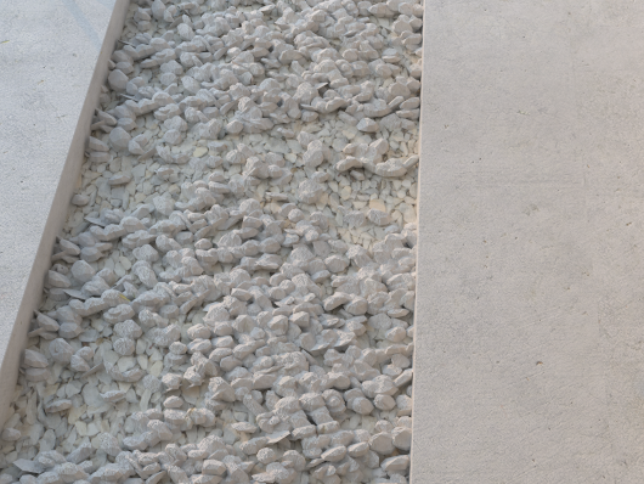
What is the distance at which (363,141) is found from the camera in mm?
2767

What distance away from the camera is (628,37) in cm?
301

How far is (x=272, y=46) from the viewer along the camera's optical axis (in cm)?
295

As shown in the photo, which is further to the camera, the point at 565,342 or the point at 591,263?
the point at 591,263

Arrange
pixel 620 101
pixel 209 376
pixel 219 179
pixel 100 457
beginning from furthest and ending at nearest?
pixel 620 101 > pixel 219 179 > pixel 209 376 > pixel 100 457

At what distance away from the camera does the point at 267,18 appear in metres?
3.08

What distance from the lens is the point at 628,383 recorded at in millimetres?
2238

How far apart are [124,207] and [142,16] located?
694 millimetres

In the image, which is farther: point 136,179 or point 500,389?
point 136,179

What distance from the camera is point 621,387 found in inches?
87.9

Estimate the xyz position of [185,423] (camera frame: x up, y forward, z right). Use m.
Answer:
(-0.37, 2.16, -0.28)

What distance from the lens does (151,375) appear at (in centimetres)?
224

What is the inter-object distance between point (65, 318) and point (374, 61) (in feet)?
3.78

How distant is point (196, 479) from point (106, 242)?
2.21 feet

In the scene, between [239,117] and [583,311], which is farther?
[239,117]

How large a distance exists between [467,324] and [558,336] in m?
0.20

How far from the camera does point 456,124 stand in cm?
275

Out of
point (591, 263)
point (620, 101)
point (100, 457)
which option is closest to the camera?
point (100, 457)

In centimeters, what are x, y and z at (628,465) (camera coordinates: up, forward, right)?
(-44, 211, 61)

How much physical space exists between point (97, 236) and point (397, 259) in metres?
0.69

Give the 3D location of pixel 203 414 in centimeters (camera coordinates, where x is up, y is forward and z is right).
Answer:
(-35, 218, -24)

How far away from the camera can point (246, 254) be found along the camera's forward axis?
2.48 metres

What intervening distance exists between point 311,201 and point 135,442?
772 mm
